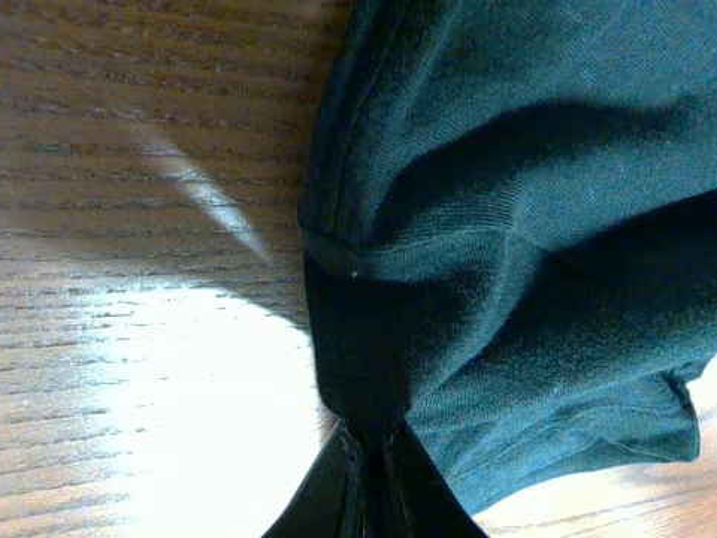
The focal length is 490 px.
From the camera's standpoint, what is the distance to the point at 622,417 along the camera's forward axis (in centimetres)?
17.0

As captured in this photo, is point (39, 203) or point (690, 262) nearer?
point (39, 203)

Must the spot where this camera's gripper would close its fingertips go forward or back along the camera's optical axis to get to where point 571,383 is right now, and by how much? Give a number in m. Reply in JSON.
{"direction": "forward", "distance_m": 0.030}

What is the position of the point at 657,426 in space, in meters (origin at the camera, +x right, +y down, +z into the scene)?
(0.116, 0.061, 0.183)

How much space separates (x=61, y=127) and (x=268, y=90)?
30 mm

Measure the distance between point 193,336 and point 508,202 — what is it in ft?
0.222

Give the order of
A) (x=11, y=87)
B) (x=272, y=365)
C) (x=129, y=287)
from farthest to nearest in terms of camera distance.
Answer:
(x=272, y=365) > (x=129, y=287) > (x=11, y=87)

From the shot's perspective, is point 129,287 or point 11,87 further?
point 129,287

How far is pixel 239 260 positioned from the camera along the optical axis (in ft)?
0.297

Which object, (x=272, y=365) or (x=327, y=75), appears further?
(x=272, y=365)

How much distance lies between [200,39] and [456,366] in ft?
0.275

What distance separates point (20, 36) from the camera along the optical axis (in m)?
0.063

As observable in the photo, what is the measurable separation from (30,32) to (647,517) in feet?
1.032

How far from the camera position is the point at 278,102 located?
0.254 ft

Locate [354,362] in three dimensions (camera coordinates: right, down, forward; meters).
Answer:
(-0.001, 0.020, 0.102)

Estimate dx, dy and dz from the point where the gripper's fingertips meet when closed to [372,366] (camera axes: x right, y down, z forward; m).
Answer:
(0.001, -0.013, 0.007)

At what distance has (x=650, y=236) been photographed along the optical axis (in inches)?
4.88

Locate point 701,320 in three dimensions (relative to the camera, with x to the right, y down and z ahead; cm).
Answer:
(9.3, 1.4, 12.7)

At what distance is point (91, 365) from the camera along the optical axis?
0.092 meters

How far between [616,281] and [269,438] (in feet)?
0.316

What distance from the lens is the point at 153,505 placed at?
119 millimetres

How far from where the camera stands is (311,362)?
0.110 meters

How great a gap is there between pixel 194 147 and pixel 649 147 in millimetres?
93

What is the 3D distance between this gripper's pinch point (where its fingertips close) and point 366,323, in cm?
2.4

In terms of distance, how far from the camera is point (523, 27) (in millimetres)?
80

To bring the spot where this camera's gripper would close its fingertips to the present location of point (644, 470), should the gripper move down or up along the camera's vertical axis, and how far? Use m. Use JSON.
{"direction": "down", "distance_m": 0.056}

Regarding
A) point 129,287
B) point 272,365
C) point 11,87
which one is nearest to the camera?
point 11,87
